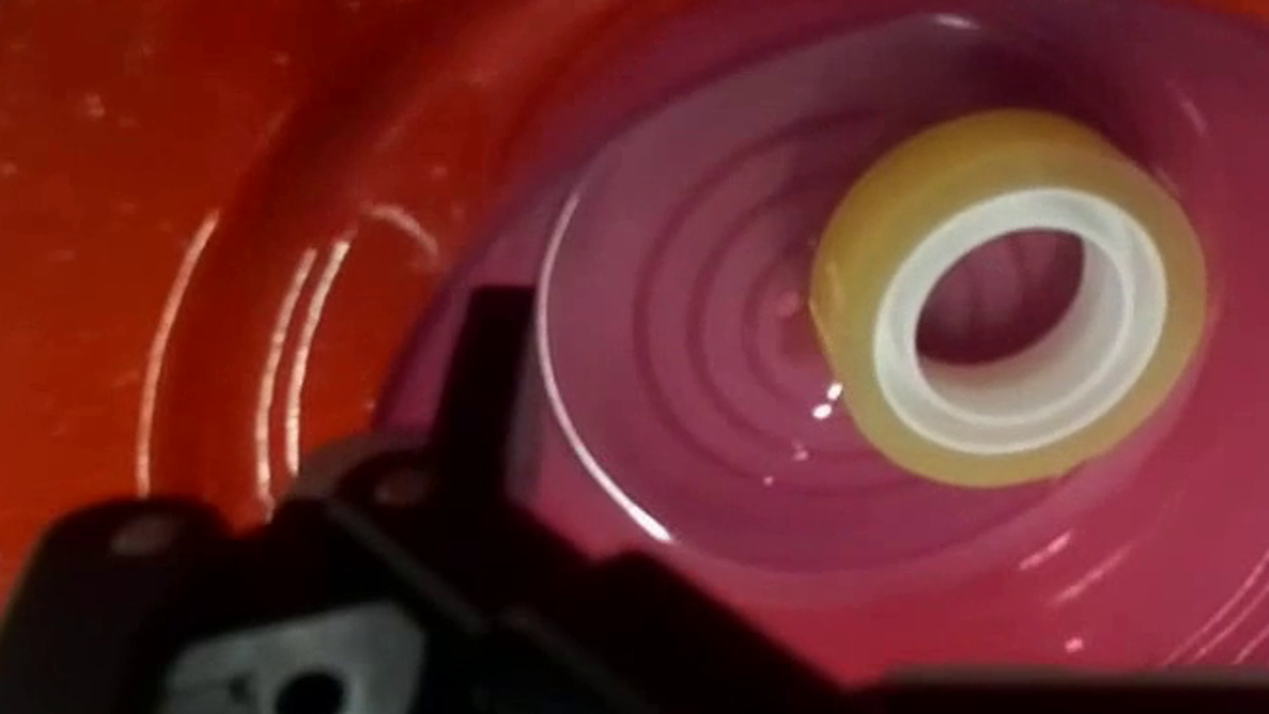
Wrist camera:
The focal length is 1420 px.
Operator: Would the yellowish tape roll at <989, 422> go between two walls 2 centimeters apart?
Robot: No.
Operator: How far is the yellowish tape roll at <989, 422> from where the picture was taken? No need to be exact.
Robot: About 7 inches.
